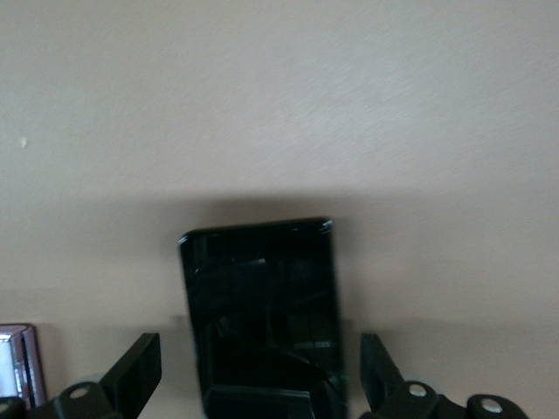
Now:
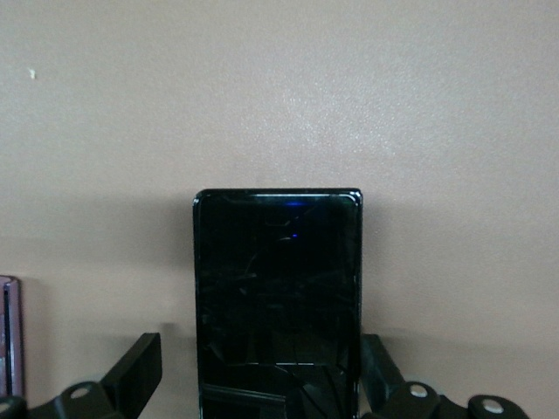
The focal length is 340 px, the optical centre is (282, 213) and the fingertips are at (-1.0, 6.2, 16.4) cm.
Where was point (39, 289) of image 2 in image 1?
[53, 332]
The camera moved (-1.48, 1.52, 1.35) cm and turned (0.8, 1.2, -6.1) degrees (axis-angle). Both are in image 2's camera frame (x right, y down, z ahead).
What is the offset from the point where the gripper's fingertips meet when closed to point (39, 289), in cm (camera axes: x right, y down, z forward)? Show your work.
In image 1: (53, 332)
Lens distortion: small
Without the rotation = (53, 332) rotated by (-0.8, -1.2, 6.1) degrees = (30, 313)
Disparity in y = 313 − 289 = 24 px
Pixels from centre = 313 − 213 = 100 px
Depth = (focal length × move down − pixels from centre × move ahead) ÷ disparity = (340 × 1.52 − 100 × 1.35) ÷ 24 = (516.8 − 135) ÷ 24 = 381.8 ÷ 24 = 15.9 cm
Right of the camera = (x − centre x) × depth ÷ focal length = (39 − 282) × 15.9 ÷ 340 = -11.4 cm
Down from the camera = (y − centre y) × depth ÷ focal length = (289 − 213) × 15.9 ÷ 340 = 3.6 cm
From the fingertips = (right, down, depth) − fingertips = (-11.4, 3.6, 15.9) − (-1.0, 6.2, 16.4) = (-10.4, -2.6, -0.5) cm
Would closing now pinch that exact spot? no
